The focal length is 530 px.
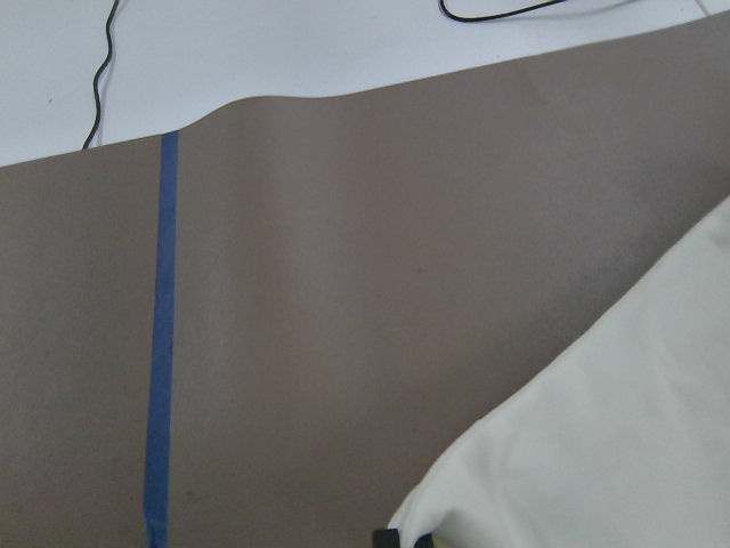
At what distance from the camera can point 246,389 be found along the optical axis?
0.227m

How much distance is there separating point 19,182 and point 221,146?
4.66 inches

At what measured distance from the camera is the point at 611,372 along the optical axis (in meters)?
0.204

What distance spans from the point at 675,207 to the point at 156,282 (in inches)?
9.70

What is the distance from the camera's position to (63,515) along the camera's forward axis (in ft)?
0.698

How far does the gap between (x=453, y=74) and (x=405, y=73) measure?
0.169m

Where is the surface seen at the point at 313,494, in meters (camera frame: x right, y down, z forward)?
(-0.020, 0.084, 0.205)

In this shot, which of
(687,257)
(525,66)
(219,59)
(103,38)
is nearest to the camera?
(687,257)

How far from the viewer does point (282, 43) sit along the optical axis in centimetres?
49.0

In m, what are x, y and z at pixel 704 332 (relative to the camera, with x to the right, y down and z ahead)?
(0.135, 0.022, 0.212)

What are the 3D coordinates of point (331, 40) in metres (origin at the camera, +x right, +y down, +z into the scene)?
(-0.031, -0.216, 0.484)

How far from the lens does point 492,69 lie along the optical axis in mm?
295

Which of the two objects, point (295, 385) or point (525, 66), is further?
point (525, 66)

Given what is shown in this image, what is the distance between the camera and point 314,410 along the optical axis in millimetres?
220

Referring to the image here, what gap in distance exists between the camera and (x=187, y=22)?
1.708ft

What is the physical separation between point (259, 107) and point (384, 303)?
142mm

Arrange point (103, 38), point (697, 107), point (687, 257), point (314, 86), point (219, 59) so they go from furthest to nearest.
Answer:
point (103, 38) > point (219, 59) > point (314, 86) > point (697, 107) > point (687, 257)

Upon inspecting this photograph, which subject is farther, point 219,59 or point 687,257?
point 219,59

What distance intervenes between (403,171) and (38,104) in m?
0.407

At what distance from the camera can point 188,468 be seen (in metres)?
0.215

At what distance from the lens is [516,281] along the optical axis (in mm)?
235

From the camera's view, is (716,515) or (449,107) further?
(449,107)

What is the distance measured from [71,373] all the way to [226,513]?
3.93 inches
